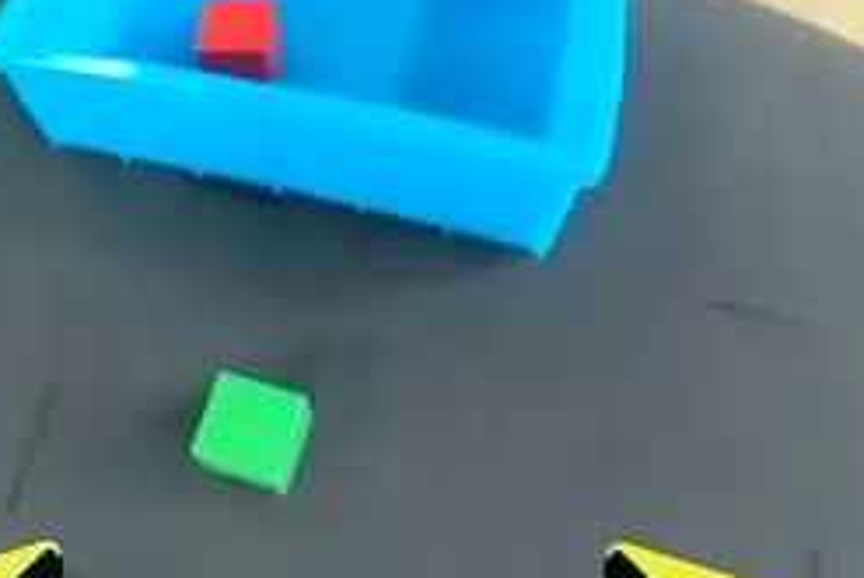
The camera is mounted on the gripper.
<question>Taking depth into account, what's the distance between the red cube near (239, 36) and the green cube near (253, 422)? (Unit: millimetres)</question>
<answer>Approx. 156 millimetres</answer>
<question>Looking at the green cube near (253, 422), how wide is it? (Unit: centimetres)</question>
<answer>Approx. 3.3 centimetres</answer>
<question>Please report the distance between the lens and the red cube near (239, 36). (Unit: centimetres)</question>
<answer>Approx. 28.5 centimetres</answer>
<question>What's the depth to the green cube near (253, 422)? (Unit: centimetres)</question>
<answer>Approx. 23.2 centimetres</answer>
